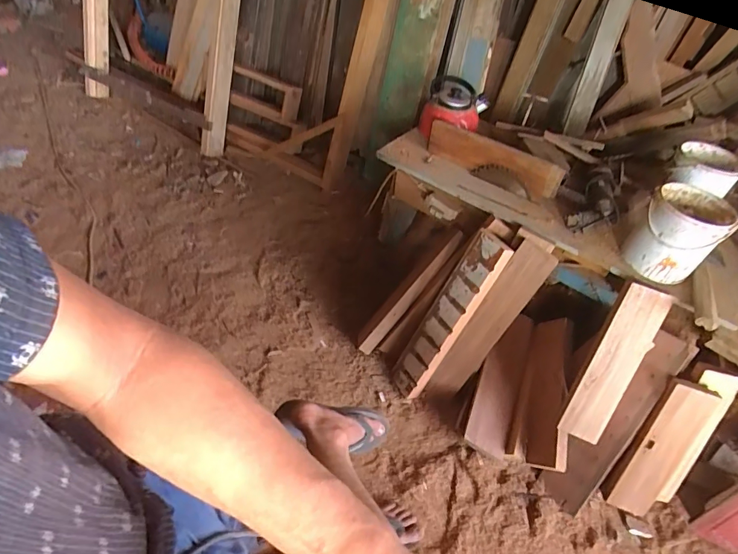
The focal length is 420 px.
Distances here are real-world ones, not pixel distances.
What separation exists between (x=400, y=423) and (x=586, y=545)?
1.960ft

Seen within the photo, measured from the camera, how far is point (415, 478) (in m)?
1.20

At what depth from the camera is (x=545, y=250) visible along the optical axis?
1.09 meters

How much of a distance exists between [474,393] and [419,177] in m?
0.70

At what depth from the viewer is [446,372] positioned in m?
1.33

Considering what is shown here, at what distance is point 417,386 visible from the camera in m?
1.33

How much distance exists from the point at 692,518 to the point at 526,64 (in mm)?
1626

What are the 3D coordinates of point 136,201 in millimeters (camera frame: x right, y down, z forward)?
(-1080, -352, 2013)

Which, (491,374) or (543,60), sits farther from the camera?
(543,60)

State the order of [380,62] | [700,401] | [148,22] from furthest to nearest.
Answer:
[148,22]
[380,62]
[700,401]

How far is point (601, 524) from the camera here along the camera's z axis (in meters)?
1.17

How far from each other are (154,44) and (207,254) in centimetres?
135.4

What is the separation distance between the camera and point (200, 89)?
207.5cm

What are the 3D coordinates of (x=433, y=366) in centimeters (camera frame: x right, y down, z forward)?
(20.2, 28.0, 131.3)

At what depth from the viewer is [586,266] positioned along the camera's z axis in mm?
1246

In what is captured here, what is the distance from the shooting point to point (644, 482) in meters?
1.17

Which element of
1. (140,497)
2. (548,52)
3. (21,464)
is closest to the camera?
(21,464)

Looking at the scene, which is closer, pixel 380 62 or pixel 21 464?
pixel 21 464

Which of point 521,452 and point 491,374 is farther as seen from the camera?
point 491,374

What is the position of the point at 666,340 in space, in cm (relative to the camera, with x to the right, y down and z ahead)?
(79.2, 17.0, 109.6)

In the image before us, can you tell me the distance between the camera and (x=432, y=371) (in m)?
1.32

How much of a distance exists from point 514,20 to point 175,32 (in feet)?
5.22

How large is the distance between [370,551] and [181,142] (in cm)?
237.4
